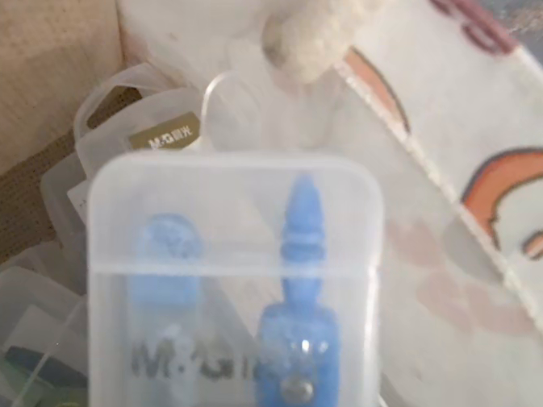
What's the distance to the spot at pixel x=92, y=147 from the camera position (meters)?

0.153

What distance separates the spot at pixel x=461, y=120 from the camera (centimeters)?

9.1

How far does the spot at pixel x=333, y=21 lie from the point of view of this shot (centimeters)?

8.5

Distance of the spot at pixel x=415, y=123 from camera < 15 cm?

yes

